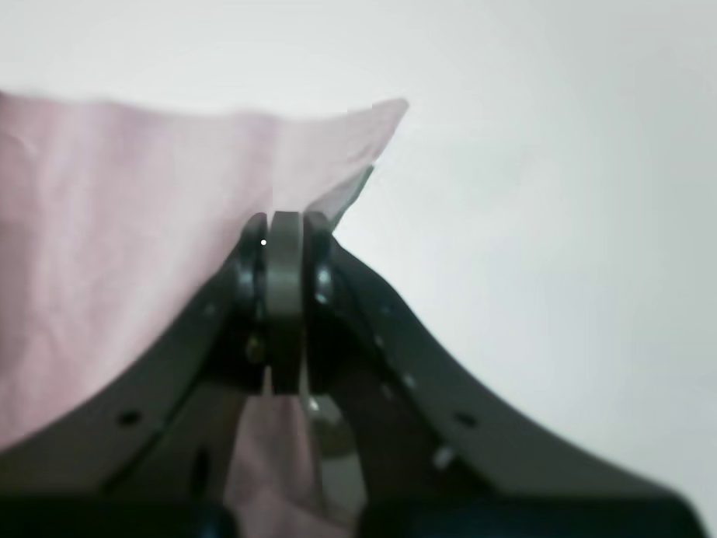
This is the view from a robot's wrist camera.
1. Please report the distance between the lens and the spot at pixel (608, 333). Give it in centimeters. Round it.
17 centimeters
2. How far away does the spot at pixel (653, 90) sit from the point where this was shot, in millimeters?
178 millimeters
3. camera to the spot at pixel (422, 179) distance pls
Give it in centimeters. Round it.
17 centimeters
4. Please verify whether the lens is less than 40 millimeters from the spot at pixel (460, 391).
no
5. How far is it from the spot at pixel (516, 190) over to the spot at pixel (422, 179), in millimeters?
36 millimeters
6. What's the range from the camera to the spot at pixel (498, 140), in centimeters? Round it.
17 centimeters
